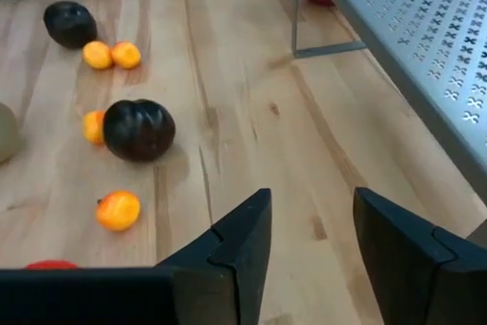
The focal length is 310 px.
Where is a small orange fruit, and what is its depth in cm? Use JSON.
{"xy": [117, 212], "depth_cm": 23.9}
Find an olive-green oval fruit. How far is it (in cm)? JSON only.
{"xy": [2, 137], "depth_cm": 27.9}
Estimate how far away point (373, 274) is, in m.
0.089
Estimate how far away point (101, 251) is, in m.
0.242
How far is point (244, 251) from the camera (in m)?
0.065
